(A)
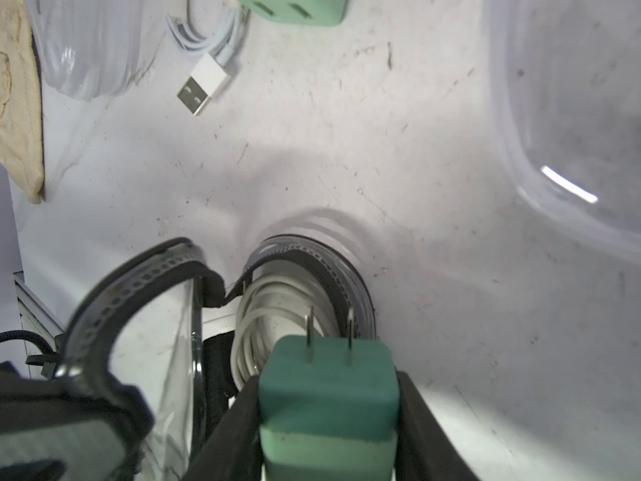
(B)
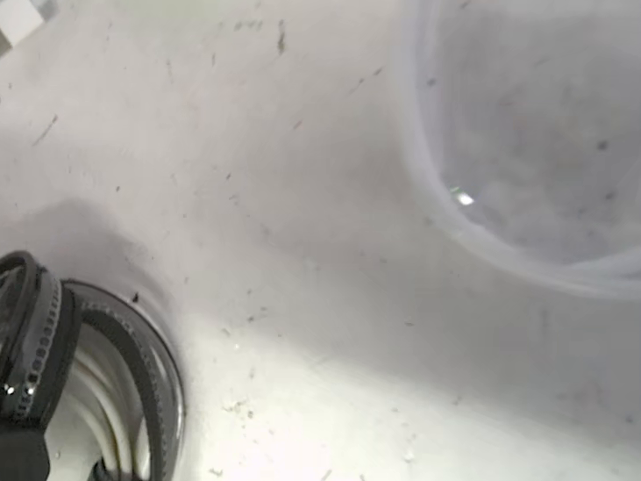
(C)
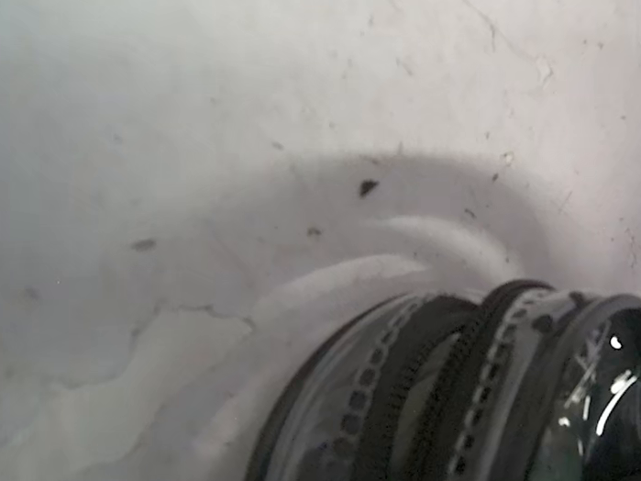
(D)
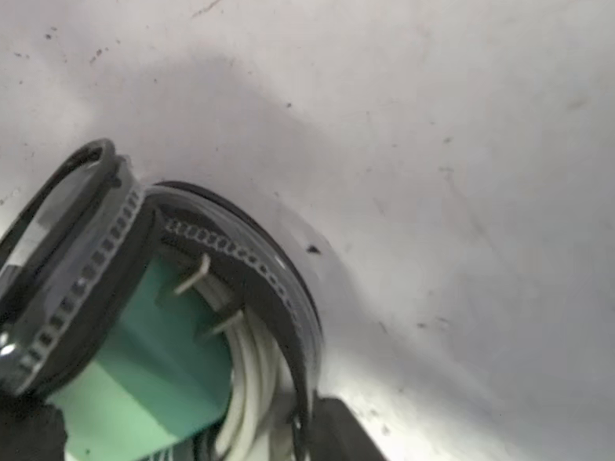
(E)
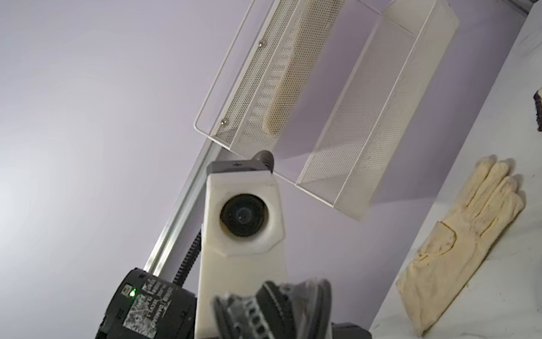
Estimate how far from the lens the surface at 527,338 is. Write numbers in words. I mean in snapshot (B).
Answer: Seventeen centimetres.
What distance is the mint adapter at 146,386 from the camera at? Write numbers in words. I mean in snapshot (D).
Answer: Twelve centimetres.
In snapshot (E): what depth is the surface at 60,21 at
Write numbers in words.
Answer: Sixty-eight centimetres.
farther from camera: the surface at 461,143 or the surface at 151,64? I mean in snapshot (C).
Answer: The surface at 461,143.
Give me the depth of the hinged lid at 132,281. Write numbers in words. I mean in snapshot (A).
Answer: Eight centimetres.
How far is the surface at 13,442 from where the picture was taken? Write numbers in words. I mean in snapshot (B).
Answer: Fourteen centimetres.
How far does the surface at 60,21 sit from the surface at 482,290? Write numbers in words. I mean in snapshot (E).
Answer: Seventy-five centimetres.
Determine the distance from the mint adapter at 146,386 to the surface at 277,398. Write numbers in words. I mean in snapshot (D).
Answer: Three centimetres.
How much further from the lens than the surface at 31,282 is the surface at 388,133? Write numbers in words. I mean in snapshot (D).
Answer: Five centimetres.
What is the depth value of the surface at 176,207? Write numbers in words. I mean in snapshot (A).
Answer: Eighteen centimetres.
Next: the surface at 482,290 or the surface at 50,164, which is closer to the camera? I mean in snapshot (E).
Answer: The surface at 482,290.
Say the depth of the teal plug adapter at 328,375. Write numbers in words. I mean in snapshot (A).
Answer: Eight centimetres.
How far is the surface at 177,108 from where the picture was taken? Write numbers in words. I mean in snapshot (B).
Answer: Eighteen centimetres.
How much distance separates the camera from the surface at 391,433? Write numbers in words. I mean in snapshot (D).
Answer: Fourteen centimetres.
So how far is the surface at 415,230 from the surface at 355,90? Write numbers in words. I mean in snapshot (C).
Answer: Two centimetres.
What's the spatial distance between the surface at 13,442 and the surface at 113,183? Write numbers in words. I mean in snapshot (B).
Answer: Eight centimetres.
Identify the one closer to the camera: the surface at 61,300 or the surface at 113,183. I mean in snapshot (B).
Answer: The surface at 61,300.
